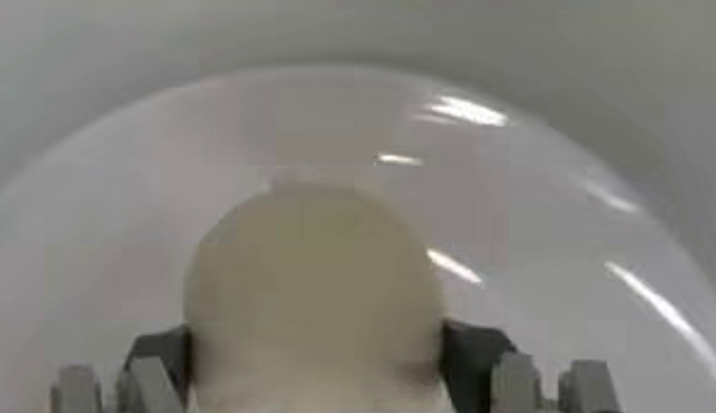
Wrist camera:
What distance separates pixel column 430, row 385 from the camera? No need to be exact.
around 23 cm
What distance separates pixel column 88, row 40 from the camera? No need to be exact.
around 27 cm
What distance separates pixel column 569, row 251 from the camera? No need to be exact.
around 29 cm
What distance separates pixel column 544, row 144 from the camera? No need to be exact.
around 27 cm
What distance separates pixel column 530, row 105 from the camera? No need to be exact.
around 30 cm
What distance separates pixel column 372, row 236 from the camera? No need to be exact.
around 23 cm
